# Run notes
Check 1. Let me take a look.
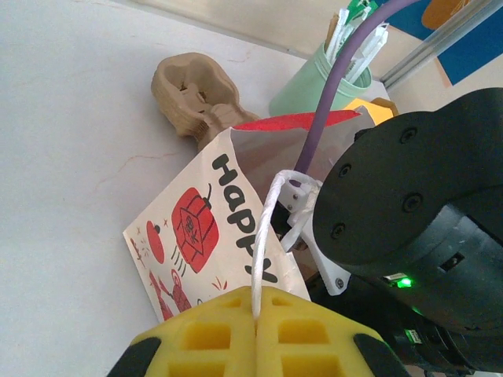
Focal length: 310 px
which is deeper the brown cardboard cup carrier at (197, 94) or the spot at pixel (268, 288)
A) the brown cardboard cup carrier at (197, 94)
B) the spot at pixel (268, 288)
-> A
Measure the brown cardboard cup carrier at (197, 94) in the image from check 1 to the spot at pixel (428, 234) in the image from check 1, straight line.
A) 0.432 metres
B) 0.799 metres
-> A
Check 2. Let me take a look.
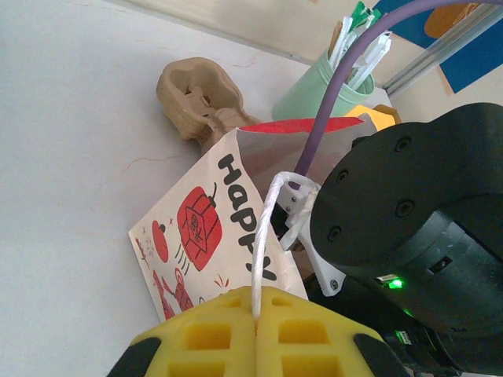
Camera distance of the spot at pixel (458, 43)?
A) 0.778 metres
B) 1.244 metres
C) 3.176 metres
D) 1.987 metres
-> A
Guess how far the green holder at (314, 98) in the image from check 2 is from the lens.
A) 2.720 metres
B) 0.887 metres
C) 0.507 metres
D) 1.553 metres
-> C
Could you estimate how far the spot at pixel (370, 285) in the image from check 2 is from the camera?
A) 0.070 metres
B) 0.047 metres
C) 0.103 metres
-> C
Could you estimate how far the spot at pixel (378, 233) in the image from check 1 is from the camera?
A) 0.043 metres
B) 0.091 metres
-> B
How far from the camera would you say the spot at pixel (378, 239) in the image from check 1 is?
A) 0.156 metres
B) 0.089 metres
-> B
